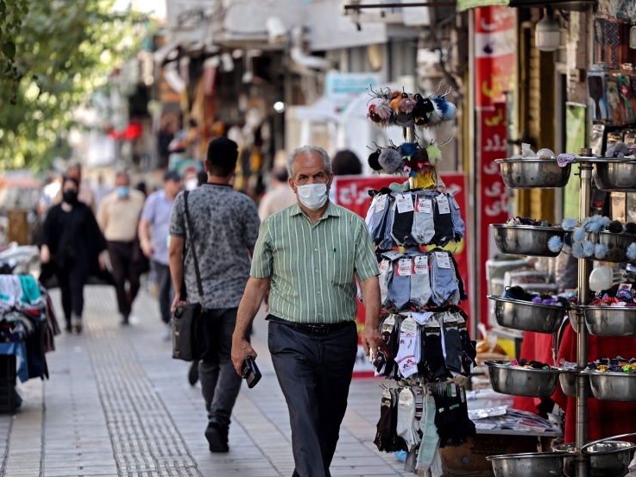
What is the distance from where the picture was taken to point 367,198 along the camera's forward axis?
2344 centimetres

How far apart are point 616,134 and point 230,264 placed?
276 centimetres

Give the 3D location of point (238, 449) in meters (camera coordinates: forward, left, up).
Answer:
(17.67, 0.54, -1.44)

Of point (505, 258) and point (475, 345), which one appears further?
point (505, 258)

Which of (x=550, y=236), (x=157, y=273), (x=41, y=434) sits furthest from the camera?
(x=157, y=273)

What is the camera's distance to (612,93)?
17481 millimetres

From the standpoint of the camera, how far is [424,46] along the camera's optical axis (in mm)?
33091

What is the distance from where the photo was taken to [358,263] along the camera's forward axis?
13.5 meters

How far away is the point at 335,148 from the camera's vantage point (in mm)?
39718

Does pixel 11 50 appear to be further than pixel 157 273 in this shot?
No

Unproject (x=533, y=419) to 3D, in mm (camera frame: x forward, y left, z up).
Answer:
(16076, -1339, -1125)

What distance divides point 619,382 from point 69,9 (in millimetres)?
20706

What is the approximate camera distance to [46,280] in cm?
3171

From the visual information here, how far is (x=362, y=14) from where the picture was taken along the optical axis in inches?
1250

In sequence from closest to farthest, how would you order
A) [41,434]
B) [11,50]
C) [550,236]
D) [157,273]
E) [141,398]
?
[550,236]
[11,50]
[41,434]
[141,398]
[157,273]

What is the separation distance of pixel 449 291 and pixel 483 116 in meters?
10.2

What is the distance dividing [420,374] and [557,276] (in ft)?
17.2

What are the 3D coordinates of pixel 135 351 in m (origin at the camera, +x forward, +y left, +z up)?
(28.83, 2.04, -1.26)

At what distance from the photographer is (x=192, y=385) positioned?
2335 cm

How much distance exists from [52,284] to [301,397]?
61.9 ft

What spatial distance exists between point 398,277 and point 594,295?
49.1 inches

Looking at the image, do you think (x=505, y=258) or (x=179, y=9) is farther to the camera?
(x=179, y=9)

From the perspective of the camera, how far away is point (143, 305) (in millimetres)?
40130
